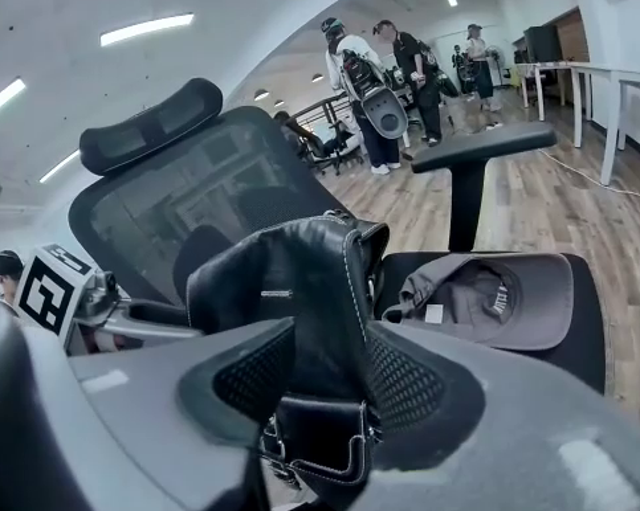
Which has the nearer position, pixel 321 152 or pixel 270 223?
pixel 270 223

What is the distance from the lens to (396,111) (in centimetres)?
134.6

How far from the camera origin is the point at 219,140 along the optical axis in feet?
1.28

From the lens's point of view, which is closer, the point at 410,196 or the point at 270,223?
the point at 270,223

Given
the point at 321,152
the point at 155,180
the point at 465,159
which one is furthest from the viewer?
the point at 321,152

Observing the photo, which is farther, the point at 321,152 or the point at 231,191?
the point at 321,152

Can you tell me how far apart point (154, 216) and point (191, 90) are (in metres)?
0.33

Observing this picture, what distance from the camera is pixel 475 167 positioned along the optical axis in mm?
255

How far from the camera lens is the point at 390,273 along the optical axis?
1.443ft

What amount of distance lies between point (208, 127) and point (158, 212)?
0.786 ft

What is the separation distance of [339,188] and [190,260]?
1.95m

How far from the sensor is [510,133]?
0.621 ft

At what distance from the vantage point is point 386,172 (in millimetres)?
1849

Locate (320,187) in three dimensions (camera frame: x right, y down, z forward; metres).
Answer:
(-0.001, -0.160, 0.449)

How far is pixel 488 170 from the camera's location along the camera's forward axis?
1180mm

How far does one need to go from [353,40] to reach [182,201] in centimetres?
188.4

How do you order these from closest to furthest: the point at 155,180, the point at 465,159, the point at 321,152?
the point at 465,159 → the point at 155,180 → the point at 321,152

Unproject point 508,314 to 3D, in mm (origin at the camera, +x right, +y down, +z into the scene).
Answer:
(279, 100, 228)

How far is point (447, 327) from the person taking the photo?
0.908 feet

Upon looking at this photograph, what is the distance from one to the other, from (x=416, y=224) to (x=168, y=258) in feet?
4.03

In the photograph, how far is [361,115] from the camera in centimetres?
149.1

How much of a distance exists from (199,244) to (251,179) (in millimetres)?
171

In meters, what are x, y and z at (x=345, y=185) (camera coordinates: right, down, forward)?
(0.271, -0.752, 2.058)
